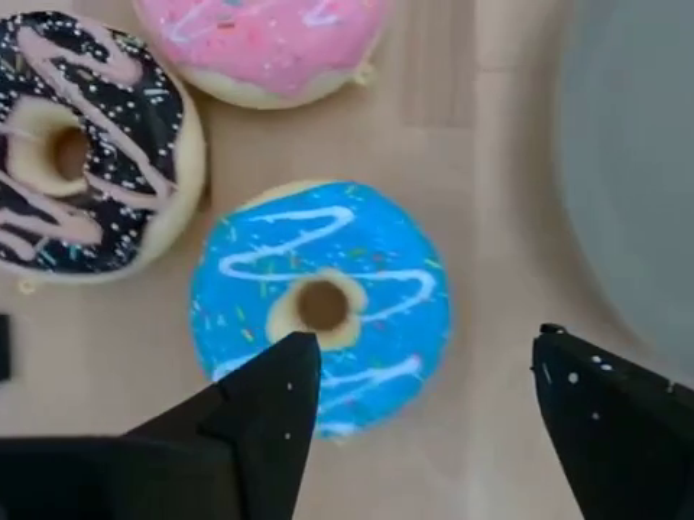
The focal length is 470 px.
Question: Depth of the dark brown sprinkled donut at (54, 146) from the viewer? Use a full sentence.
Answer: From where the picture was taken, the dark brown sprinkled donut at (54, 146) is about 15.4 cm away.

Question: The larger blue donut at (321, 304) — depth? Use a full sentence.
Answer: The distance from the camera to the larger blue donut at (321, 304) is 14.1 cm.

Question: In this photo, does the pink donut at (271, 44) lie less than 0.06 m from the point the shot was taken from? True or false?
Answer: false

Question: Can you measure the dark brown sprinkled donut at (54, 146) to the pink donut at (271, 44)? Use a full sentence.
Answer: The vector from the dark brown sprinkled donut at (54, 146) to the pink donut at (271, 44) has a length of 7.7 cm.

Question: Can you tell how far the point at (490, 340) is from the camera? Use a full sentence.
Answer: Relative to the camera, the point at (490, 340) sits at a depth of 16.4 cm.

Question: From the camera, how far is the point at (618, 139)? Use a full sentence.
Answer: The point at (618, 139) has a depth from the camera of 15.2 cm.

